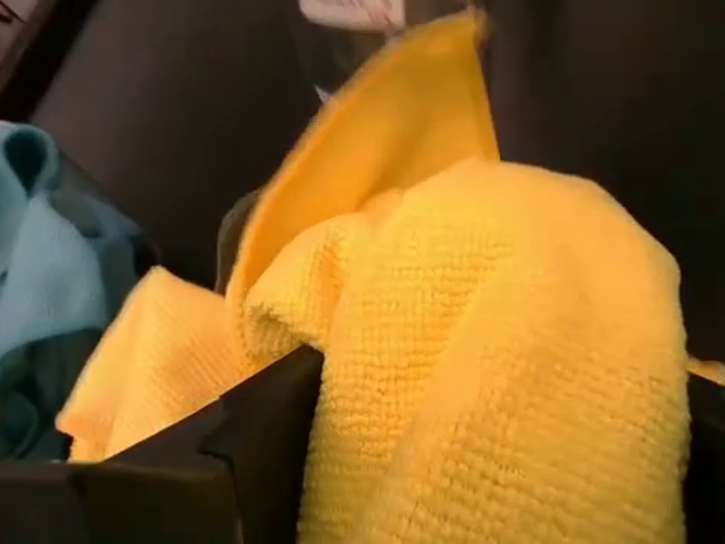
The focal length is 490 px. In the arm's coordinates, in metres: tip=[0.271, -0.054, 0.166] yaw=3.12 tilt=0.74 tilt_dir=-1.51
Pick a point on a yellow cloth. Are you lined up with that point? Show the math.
Yellow cloth: at (458, 269)
Going straight down, the gripper lands at: (452, 362)
Error right in the image ≈ 0.002 m
Error up in the image ≈ 0.010 m
Image right, in the arm's axes = (cos(yaw), sin(yaw)) = (cos(3.12), sin(3.12)) = (-1.000, 0.022)
Image up, in the arm's axes = (-sin(yaw), cos(yaw)) = (-0.022, -1.000)
Move = error right × image right + error up × image up = 0.002 × (-1.000, 0.022) + 0.010 × (-0.022, -1.000) = (-0.002, -0.010) m
Target = tip + move = (0.271, -0.054) + (-0.002, -0.010) = (0.269, -0.064) m
Length of the move = √((-0.002)² + (-0.010)²) = 0.010 m
Lined up (within 0.02 m)? 0.010 < 0.02, so yes
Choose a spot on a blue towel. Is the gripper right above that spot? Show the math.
Blue towel: at (29, 278)
Going straight down, the gripper lands at: (452, 362)
Error right in the image ≈ -0.183 m
Error up in the image ≈ 0.058 m
Image right, in the arm's axes = (cos(yaw), sin(yaw)) = (cos(3.12), sin(3.12)) = (-1.000, 0.022)
Image up, in the arm's axes = (-sin(yaw), cos(yaw)) = (-0.022, -1.000)
Move = error right × image right + error up × image up = -0.183 × (-1.000, 0.022) + 0.058 × (-0.022, -1.000) = (0.182, -0.062) m
Target = tip + move = (0.271, -0.054) + (0.182, -0.062) = (0.453, -0.116) m
Length of the move = √(0.182² + (-0.062)²) = 0.192 m
Lined up (within 0.02 m)? 0.192 ≥ 0.02, so no
